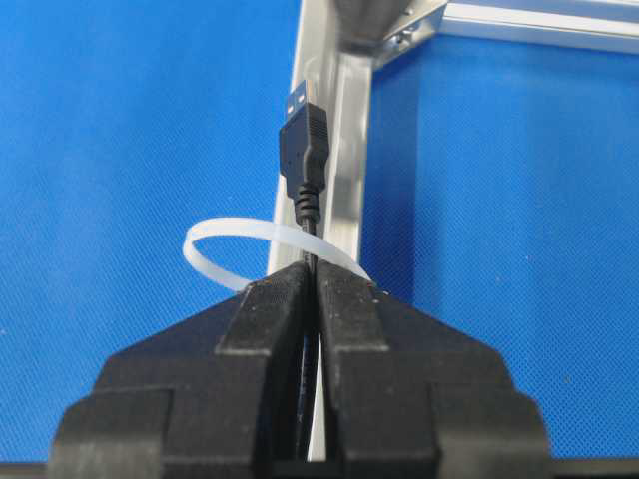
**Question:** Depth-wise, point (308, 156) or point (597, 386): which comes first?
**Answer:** point (308, 156)

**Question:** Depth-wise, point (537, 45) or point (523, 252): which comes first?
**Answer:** point (523, 252)

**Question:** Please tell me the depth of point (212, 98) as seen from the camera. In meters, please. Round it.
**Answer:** 0.27 m

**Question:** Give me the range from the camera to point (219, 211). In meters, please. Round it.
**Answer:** 0.25 m

